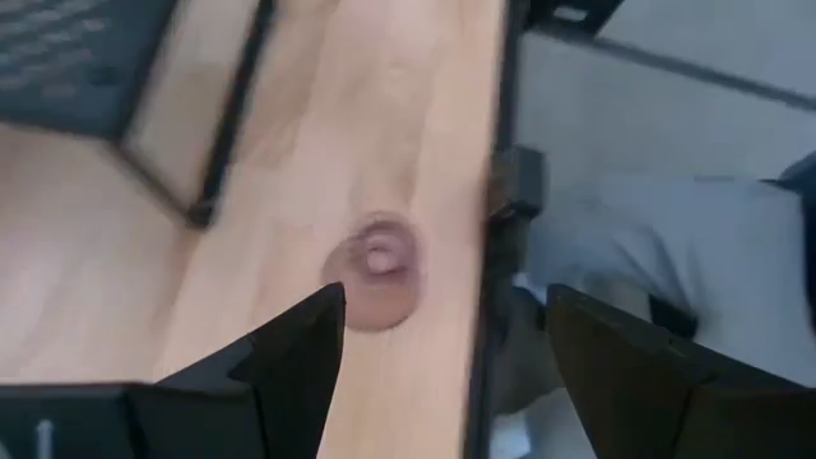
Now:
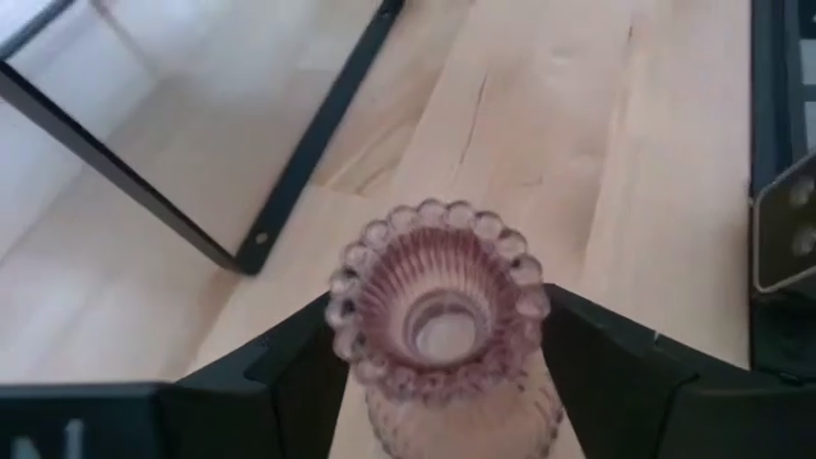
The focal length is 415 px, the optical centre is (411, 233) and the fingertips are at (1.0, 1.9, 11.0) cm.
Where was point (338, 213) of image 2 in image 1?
[262, 185]
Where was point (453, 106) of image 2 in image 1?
[326, 105]
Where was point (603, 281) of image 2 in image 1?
[420, 220]
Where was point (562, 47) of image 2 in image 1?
[395, 61]
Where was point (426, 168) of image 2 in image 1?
[316, 150]
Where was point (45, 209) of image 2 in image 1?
out of view
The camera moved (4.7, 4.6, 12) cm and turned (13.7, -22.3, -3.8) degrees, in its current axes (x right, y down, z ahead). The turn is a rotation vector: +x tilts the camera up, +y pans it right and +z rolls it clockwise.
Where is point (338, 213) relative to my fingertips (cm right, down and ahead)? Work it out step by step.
In image 1: (262, 185)
Lens distortion: small
Without the rotation = (262, 185) rotated by (-13.7, 22.3, 3.8) degrees = (430, 282)
Shift in x = 430 - 338 = 92 px
Pixels from centre = 430 - 411 = 19 px
Depth = (focal length * move right - pixels from centre * move ahead) / shift = (415 * 4.7 - 19 * 12) / 92 = (1950.5 - 228) / 92 = 1722.5 / 92 = 18.7 cm
Right of the camera = (x - centre x) * depth / focal length = (338 - 411) * 18.7 / 415 = -3.3 cm
Down from the camera = (y - centre y) * depth / focal length = (213 - 233) * 18.7 / 415 = -0.9 cm
Offset = (right, down, depth) - fingertips = (-3.3, -0.9, 18.7) - (1.0, 1.9, 11.0) = (-4.3, -2.8, 7.7) cm
Is that point where the fingertips would close? no
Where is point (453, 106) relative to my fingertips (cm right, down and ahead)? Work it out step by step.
In image 1: (326, 105)
Lens distortion: small
Without the rotation = (326, 105) rotated by (-13.7, 22.3, 3.8) degrees = (496, 209)
Shift in y = 209 - 106 = 103 px
Pixels from centre = 209 - 233 = -24 px
Depth = (focal length * move down - pixels from centre * move ahead) / shift = (415 * 4.6 - (-24) * 12) / 103 = (1909 - (-288)) / 103 = 2197 / 103 = 21.3 cm
Right of the camera = (x - centre x) * depth / focal length = (453 - 411) * 21.3 / 415 = 2.2 cm
Down from the camera = (y - centre y) * depth / focal length = (106 - 233) * 21.3 / 415 = -6.5 cm
Offset = (right, down, depth) - fingertips = (2.2, -6.5, 21.3) - (1.0, 1.9, 11.0) = (1.2, -8.4, 10.3) cm
Is that point where the fingertips would close? no
